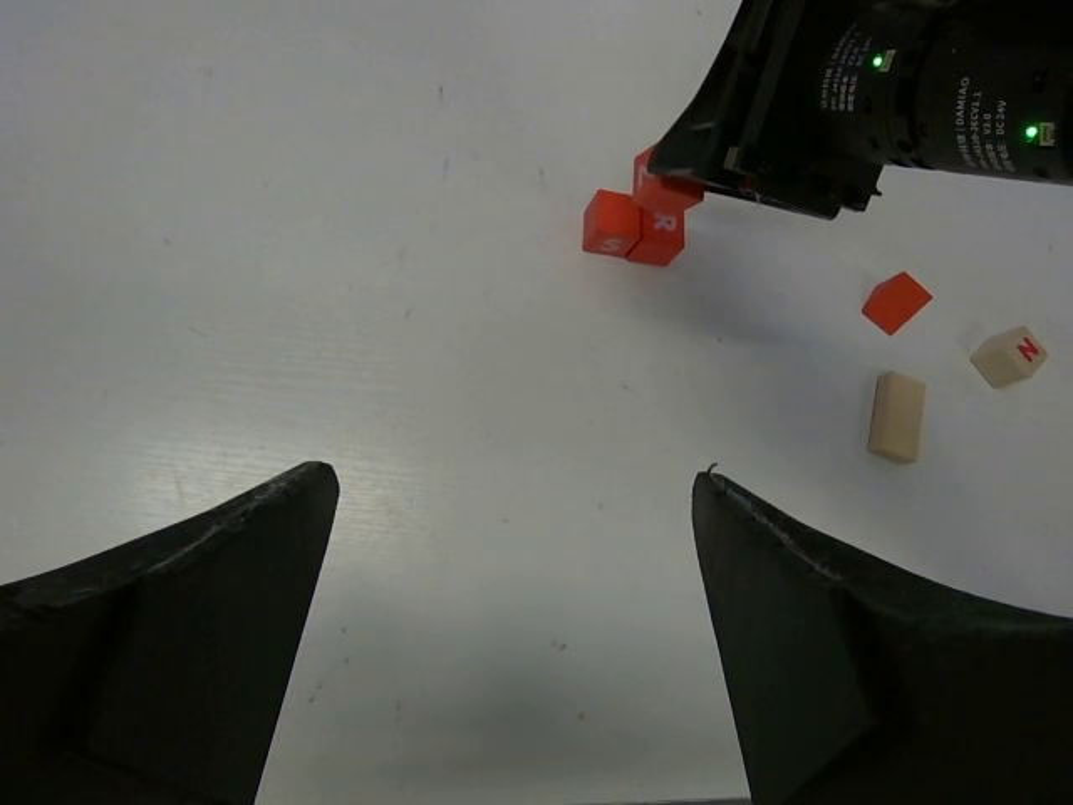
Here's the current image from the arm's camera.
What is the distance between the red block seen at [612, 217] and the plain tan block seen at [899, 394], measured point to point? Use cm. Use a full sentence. The red block seen at [612, 217] and the plain tan block seen at [899, 394] are 23.7 cm apart.
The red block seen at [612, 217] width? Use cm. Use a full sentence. Measured across, the red block seen at [612, 217] comes to 3.6 cm.
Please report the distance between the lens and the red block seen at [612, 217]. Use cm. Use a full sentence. The red block seen at [612, 217] has a depth from the camera of 40.7 cm.
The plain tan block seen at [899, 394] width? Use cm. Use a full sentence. In reality, the plain tan block seen at [899, 394] is 3.5 cm wide.
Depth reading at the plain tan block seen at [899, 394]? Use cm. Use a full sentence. The distance between the camera and the plain tan block seen at [899, 394] comes out to 45.4 cm.
